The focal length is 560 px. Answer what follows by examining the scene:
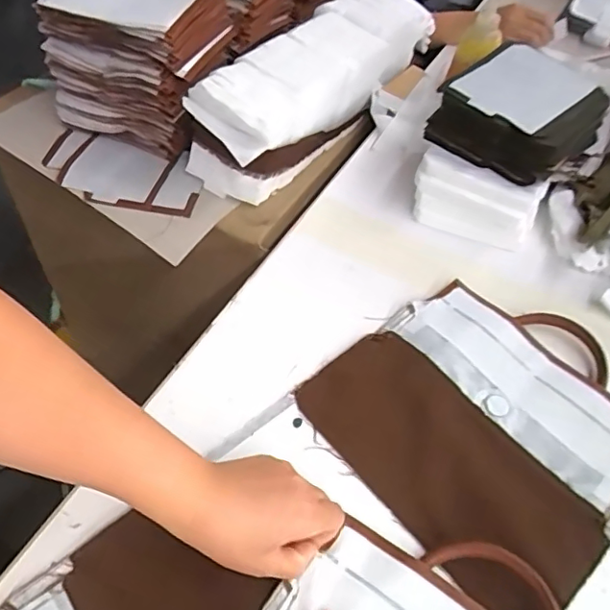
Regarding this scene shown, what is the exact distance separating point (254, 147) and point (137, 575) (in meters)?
0.418

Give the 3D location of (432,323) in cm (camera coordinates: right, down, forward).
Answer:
(12.3, 1.7, 54.0)

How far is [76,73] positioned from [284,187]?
0.971 ft

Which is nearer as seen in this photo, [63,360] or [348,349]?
[63,360]

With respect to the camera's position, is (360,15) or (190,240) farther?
(360,15)

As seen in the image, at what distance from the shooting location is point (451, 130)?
604 mm

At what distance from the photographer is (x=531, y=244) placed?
2.028ft

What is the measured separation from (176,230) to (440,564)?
44.3 cm

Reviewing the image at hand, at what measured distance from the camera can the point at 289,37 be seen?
2.205ft

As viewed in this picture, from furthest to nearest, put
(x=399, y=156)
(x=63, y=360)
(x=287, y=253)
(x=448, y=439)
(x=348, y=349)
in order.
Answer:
(x=399, y=156)
(x=287, y=253)
(x=348, y=349)
(x=448, y=439)
(x=63, y=360)

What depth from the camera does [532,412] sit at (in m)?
0.490

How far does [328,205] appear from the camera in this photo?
679 mm

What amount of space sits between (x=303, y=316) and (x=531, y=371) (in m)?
0.217

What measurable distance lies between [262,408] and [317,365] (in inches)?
2.52

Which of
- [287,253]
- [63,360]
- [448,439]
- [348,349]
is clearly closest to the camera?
[63,360]

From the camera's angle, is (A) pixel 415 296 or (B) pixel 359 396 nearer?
(B) pixel 359 396

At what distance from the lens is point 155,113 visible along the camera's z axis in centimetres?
67.1

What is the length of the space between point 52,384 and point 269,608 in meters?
0.212

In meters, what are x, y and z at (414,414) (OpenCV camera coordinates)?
(0.092, 0.091, 0.475)

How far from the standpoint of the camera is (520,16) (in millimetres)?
804

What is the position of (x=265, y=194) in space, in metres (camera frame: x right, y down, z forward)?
(-0.049, -0.136, 0.680)

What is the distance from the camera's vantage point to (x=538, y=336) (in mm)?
536

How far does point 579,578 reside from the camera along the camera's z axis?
1.364 feet
